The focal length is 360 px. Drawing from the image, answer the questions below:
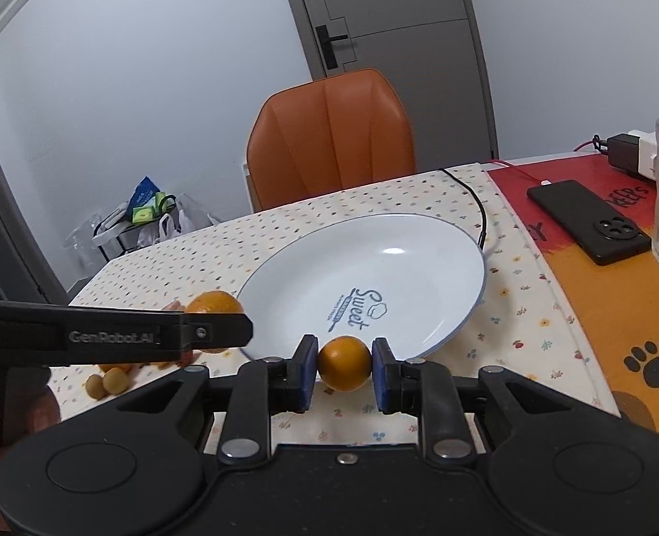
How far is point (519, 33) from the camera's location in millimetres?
1022

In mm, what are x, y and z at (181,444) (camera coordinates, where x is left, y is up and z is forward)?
(27, -32, 56)

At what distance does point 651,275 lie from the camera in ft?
0.722

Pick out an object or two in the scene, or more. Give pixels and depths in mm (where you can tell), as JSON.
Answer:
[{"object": "black cable", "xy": [479, 203]}, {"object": "phone", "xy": [588, 222], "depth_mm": 294}, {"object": "smaller orange", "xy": [344, 364], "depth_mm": 125}]

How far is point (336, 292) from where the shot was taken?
0.335m

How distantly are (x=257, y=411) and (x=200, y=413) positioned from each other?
0.73 inches

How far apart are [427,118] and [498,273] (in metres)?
1.695

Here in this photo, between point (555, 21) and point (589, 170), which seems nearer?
point (589, 170)

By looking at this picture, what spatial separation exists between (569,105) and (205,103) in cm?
175.0

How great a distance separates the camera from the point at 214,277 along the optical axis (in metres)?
0.444

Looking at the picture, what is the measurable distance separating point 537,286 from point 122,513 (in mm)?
295

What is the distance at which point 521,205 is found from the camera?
378mm

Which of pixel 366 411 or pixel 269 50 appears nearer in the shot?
pixel 366 411

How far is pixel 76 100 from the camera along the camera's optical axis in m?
1.727

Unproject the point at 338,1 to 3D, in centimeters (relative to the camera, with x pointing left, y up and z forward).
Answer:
(-2.9, 131.0, 142.6)

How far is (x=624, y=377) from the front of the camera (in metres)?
0.168

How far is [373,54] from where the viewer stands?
1.572 meters

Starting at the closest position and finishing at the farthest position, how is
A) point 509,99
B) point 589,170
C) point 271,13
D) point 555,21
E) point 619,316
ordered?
point 619,316
point 589,170
point 555,21
point 509,99
point 271,13
